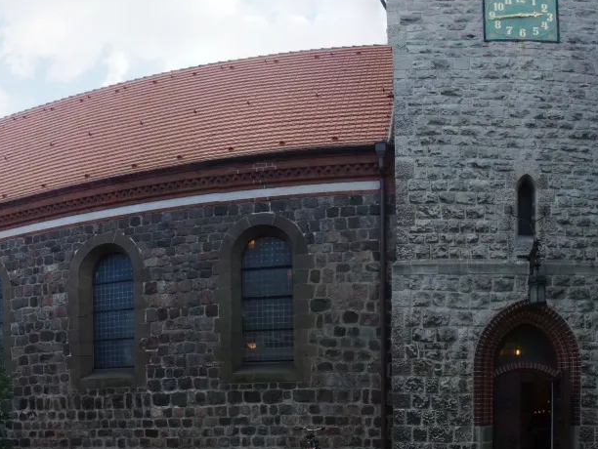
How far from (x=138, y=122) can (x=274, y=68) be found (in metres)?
3.48

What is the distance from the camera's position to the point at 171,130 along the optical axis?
22562mm

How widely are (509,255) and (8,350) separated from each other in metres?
11.6

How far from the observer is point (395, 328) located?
1846 centimetres

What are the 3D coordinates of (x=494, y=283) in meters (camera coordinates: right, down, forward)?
(3.60, 1.08, 18.40)

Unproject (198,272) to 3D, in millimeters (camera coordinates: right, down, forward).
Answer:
(-2021, 973, 20315)

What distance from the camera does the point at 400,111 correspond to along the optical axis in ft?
62.2

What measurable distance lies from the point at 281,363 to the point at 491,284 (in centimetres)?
442

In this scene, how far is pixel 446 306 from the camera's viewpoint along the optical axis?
60.3ft

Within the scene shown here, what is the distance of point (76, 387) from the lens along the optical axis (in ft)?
70.7

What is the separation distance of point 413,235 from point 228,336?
13.9 feet

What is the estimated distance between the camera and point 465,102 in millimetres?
18905

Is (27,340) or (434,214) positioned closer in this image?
(434,214)

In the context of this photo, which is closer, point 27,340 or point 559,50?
point 559,50

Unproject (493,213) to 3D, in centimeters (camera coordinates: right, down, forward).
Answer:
(364, -21, 1864)

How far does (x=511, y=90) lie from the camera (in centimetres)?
1897

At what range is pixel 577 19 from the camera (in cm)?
1936

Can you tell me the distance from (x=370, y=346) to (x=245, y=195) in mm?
3930

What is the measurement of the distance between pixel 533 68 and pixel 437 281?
4510 mm

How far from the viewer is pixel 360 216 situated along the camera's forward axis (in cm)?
1924
